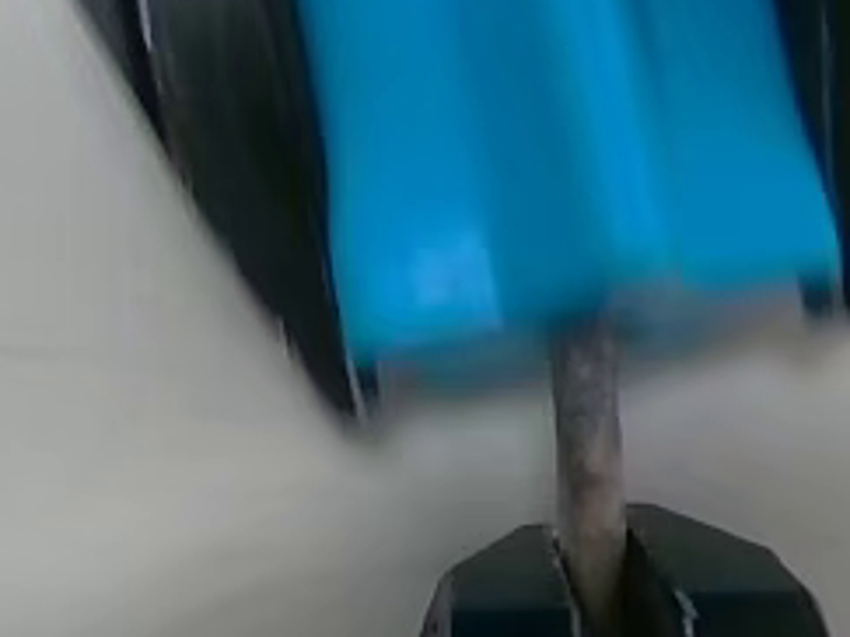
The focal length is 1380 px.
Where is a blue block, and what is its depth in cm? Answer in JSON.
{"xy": [564, 131], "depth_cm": 8.0}
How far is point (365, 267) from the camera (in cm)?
8.6
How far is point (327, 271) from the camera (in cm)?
8.7
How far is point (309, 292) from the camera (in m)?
0.088
